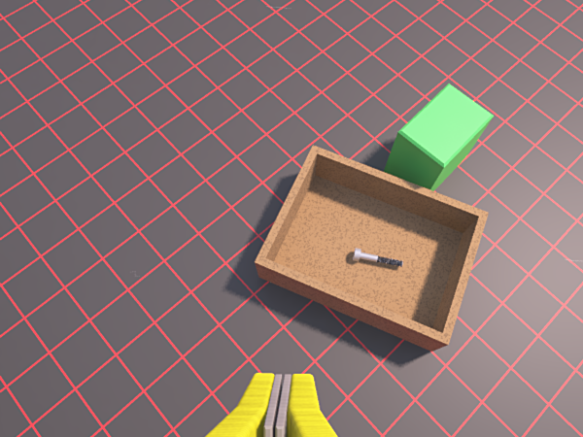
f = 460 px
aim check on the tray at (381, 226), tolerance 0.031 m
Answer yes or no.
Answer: No
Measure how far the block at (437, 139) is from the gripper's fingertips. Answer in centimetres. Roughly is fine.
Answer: 17
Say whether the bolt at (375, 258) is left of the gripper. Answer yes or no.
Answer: No
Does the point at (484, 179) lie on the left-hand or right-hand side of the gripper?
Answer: right
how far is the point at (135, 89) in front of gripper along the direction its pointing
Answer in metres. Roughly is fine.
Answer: 0.20
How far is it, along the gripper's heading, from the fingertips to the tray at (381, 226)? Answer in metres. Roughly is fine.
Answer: 0.15
